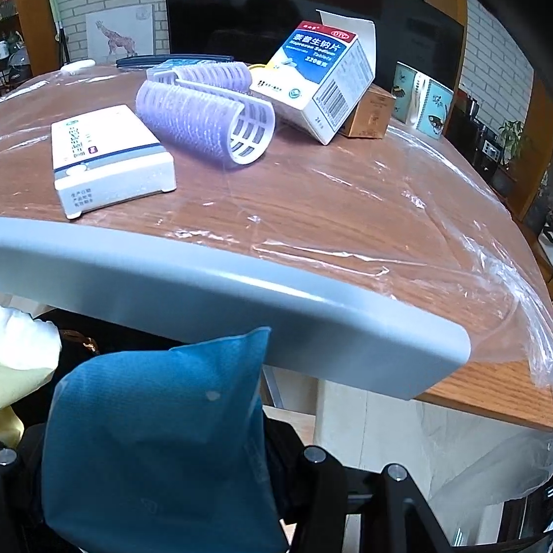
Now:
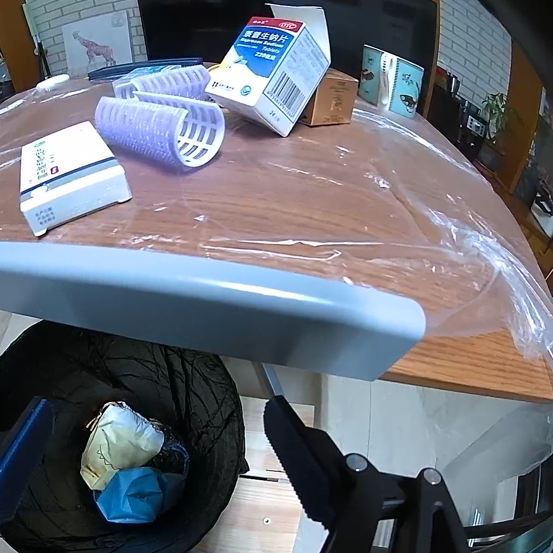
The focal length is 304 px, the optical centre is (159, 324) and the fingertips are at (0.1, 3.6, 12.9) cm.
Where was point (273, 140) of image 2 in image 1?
[313, 147]
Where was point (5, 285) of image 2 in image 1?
[32, 268]
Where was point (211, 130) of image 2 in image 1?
[259, 128]
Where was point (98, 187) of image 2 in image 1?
[142, 173]
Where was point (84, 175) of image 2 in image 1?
[128, 159]
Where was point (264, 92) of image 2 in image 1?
[313, 98]
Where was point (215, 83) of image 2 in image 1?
[261, 82]
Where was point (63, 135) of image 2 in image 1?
[97, 117]
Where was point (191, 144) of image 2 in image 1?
[236, 141]
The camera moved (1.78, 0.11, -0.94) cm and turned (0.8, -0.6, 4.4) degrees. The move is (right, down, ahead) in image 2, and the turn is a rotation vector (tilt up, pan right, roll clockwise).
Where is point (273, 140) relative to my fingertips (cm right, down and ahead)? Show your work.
In image 1: (313, 147)
Lens distortion: too large to triangulate
Estimated depth ≈ 16.3 cm
Right of the camera ≈ 7.5 cm
Down from the camera ≈ -12.1 cm
Offset = (right, down, depth) − fingertips = (7.5, -12.1, 16.3) − (0.1, 3.6, 12.9) = (7.4, -15.7, 3.4) cm
Would the fingertips close on that exact spot? no
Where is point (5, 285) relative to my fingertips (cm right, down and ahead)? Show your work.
In image 1: (32, 268)
Lens distortion: too large to triangulate
Estimated depth ≈ 10.9 cm
Right of the camera ≈ -6.1 cm
Down from the camera ≈ -1.6 cm
Offset = (right, down, depth) − fingertips = (-6.1, -1.6, 10.9) − (0.1, 3.6, 12.9) = (-6.2, -5.2, -2.0) cm
Would the fingertips close on that exact spot? no
